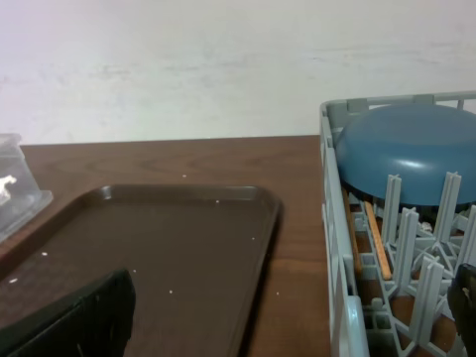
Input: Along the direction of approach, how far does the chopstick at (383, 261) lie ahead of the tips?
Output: around 168 millimetres
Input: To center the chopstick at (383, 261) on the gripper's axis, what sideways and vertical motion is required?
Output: right 89 millimetres, down 124 millimetres
